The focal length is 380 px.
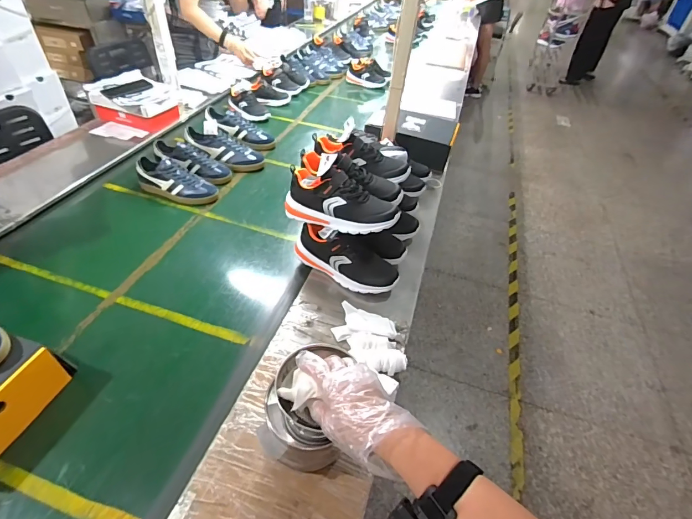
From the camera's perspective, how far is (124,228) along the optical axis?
46.00 inches

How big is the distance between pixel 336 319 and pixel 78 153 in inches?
66.62

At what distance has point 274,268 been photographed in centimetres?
99.3

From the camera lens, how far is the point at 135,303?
85.3cm

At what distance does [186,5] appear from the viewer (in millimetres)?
1719

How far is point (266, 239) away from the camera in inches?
42.10

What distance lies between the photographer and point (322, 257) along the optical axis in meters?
0.906

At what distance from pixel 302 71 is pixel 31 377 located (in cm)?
190.6

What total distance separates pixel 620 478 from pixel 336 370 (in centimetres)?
151.0

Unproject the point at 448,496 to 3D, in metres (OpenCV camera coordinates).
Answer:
(0.105, 0.243, 0.386)

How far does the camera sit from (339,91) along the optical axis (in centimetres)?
215.5

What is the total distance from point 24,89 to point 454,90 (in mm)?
2097

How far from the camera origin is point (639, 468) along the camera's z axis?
1.418 metres

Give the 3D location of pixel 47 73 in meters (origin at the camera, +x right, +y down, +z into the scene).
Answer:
(-1.252, -0.781, 1.575)

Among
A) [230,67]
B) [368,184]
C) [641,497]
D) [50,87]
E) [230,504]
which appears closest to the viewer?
[230,504]

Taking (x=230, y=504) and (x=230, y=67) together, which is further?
(x=230, y=67)

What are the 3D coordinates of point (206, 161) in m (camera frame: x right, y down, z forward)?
(-0.453, -0.317, 1.218)

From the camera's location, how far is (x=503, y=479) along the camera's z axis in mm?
1343

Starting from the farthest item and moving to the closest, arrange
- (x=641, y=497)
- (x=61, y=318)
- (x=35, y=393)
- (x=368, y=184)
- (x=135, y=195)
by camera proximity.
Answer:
(x=641, y=497) → (x=135, y=195) → (x=61, y=318) → (x=368, y=184) → (x=35, y=393)

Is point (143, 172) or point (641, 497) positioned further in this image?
point (641, 497)

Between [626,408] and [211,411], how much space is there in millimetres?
1768

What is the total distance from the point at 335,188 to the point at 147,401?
56.6cm

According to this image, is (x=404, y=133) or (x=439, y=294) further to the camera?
(x=439, y=294)
